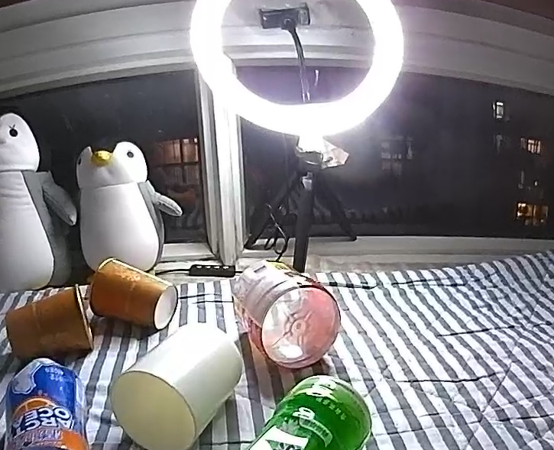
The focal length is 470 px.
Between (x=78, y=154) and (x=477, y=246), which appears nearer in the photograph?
(x=78, y=154)

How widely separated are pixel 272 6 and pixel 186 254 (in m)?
0.424

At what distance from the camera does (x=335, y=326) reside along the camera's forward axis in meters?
0.445

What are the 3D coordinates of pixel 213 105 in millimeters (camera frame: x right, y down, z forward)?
(-90, -184, 703)

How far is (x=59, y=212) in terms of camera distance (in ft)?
2.152

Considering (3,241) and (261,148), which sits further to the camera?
(261,148)

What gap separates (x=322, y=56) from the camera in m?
0.679

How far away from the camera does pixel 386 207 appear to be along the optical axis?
32.78 inches

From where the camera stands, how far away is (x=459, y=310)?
1.846 feet

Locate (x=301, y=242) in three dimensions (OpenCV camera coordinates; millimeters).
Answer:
(35, 24, 674)

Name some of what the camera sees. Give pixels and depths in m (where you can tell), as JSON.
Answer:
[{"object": "brown cups", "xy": [51, 322], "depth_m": 0.433}, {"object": "bright ring light", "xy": [296, 39]}]

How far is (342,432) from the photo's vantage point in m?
0.279

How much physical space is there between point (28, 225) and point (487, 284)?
67.3 centimetres

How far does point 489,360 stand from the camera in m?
0.449

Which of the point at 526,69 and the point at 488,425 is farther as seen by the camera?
the point at 526,69

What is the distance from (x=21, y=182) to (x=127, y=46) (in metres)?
0.258

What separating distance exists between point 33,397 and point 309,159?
0.507 meters

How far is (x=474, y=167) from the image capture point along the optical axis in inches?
32.70
